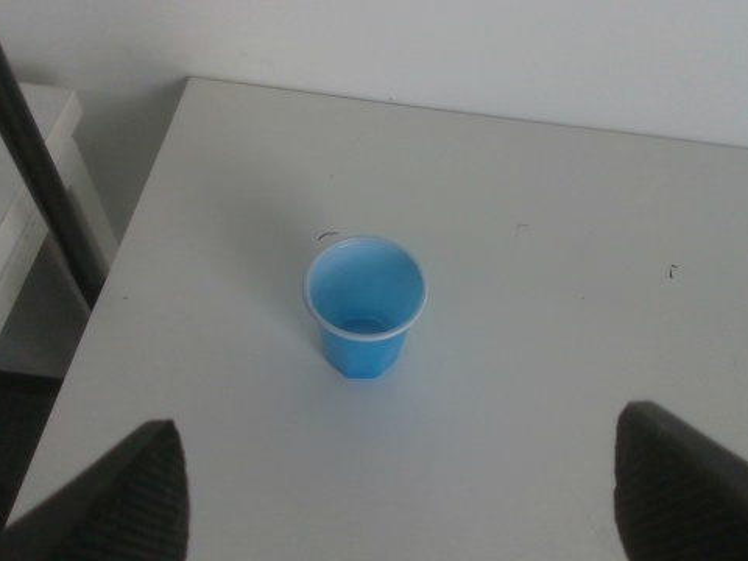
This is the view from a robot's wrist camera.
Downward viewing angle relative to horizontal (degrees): 55
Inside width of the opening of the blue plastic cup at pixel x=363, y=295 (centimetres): 6.2
